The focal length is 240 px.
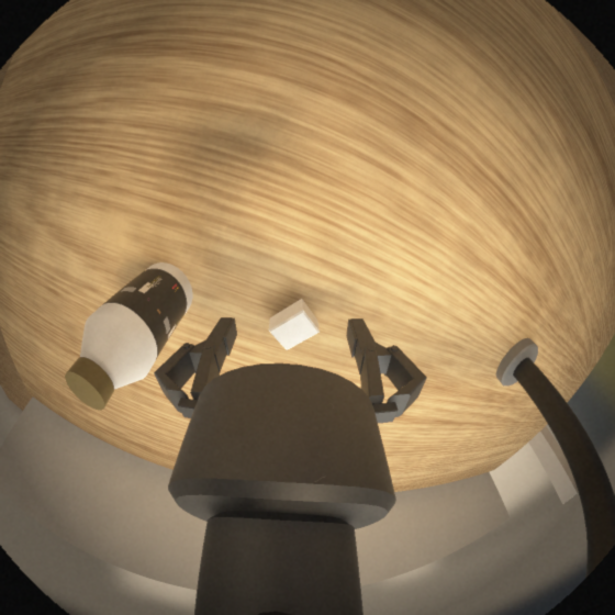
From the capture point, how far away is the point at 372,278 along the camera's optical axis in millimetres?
209

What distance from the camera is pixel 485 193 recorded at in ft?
0.561

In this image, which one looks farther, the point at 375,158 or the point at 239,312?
the point at 239,312

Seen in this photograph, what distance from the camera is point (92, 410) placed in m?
0.292

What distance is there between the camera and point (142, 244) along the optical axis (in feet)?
0.576

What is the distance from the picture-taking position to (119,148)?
0.130m

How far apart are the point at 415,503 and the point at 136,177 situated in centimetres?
99.1

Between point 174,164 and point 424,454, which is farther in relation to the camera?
point 424,454

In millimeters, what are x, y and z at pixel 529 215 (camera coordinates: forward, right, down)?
(180, 257, -106)

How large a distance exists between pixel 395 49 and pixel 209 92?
0.513 ft

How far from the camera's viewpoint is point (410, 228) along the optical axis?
0.616ft

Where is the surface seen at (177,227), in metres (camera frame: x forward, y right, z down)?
(0.173, -0.108, -0.066)

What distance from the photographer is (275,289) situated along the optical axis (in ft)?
0.681

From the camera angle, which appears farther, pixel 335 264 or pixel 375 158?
pixel 335 264

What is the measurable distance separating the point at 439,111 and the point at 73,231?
0.365 meters

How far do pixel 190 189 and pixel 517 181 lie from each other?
1.044 ft

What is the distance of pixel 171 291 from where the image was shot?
0.547 ft
